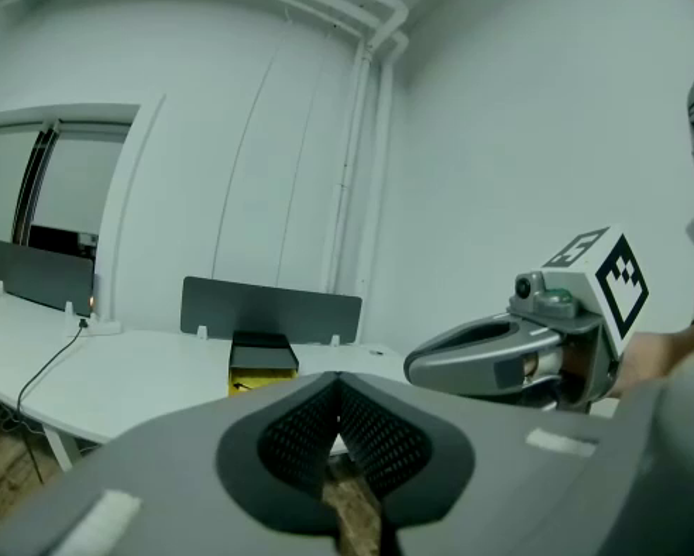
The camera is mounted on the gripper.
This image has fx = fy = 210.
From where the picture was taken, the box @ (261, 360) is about 60 cm away.
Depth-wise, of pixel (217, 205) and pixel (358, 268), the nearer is pixel (217, 205).
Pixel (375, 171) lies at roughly 113 cm from the camera.
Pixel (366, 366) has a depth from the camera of 85 cm.
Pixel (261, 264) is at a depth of 97 cm.
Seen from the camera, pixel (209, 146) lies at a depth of 80 cm.
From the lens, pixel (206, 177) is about 81 cm away.
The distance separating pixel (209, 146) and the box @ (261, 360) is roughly 99 cm.
